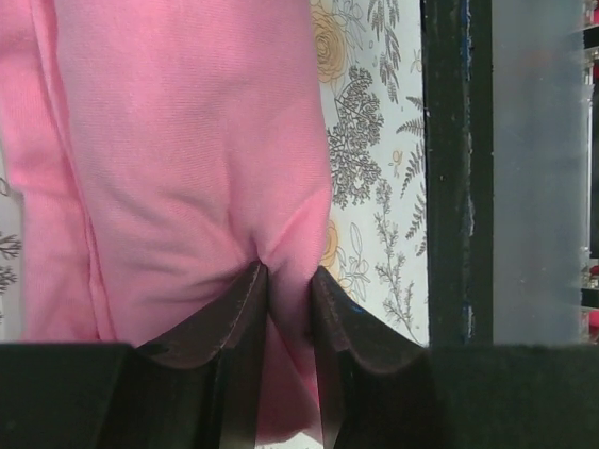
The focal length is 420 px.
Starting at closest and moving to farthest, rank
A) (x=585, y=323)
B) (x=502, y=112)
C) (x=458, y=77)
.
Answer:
(x=458, y=77), (x=502, y=112), (x=585, y=323)

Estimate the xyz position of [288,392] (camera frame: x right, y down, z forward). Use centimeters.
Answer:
(-0.3, 5.5, 13.6)

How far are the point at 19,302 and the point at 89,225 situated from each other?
0.107 ft

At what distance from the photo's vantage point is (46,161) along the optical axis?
126 millimetres

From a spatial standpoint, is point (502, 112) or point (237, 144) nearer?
point (237, 144)

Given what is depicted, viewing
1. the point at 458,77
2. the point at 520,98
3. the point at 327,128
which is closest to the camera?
the point at 327,128

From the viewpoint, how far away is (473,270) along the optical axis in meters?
0.371

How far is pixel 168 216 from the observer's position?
4.79 inches

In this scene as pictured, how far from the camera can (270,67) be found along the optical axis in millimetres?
126

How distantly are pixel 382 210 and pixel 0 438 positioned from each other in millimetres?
252

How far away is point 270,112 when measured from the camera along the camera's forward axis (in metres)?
0.127

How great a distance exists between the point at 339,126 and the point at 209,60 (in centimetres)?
13.0

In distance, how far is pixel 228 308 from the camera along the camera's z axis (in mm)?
100

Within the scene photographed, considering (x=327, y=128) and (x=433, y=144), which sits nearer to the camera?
(x=327, y=128)

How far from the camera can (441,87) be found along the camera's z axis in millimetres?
324

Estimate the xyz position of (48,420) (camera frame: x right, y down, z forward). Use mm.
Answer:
(-18, 14, 30)

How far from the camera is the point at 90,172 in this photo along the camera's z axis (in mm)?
119

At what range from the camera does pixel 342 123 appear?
238 millimetres

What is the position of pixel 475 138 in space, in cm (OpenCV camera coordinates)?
(15.3, -7.5, 36.6)

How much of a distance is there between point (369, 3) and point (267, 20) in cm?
15.8

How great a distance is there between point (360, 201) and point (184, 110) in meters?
0.153

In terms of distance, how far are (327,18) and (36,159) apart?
0.168m

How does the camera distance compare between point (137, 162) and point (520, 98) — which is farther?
point (520, 98)
